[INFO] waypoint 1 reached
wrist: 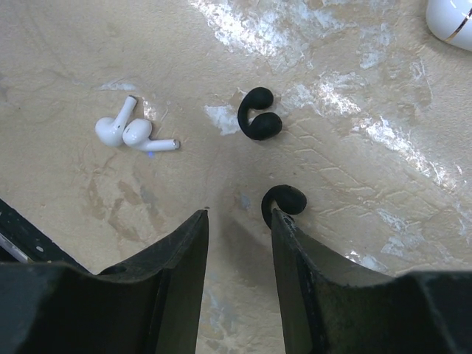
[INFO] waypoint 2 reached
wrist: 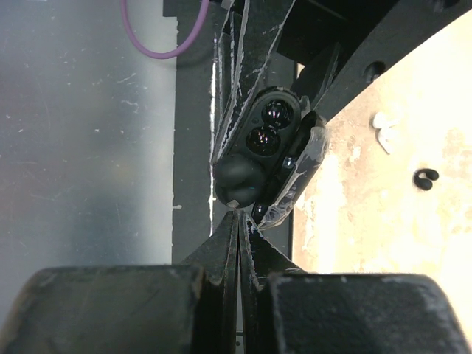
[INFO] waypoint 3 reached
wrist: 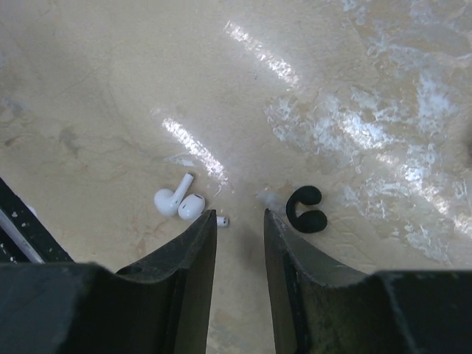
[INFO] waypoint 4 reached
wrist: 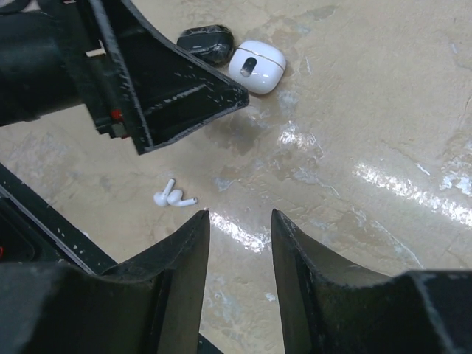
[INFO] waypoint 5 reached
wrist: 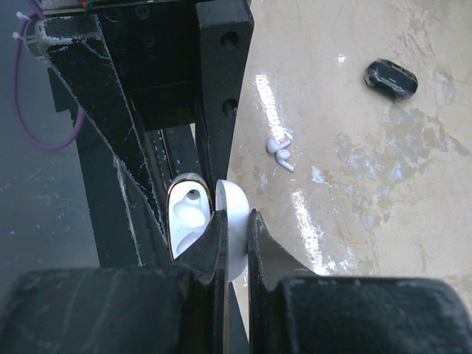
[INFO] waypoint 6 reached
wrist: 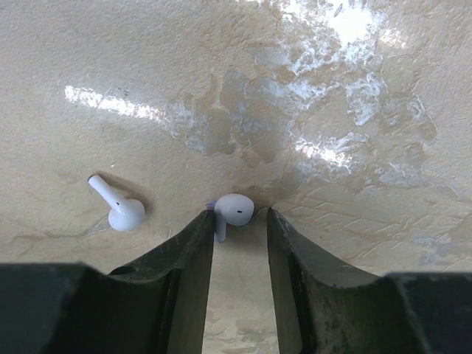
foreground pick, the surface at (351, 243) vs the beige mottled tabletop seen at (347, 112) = the beige mottled tabletop seen at (347, 112)
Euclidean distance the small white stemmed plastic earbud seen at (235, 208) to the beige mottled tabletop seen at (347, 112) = 69 mm
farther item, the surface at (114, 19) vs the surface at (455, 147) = the surface at (455, 147)
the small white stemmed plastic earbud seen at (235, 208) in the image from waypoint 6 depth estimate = 144 mm
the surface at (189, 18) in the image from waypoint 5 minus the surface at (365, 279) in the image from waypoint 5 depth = 82 mm
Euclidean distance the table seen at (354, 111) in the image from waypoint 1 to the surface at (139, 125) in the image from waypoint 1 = 116 mm
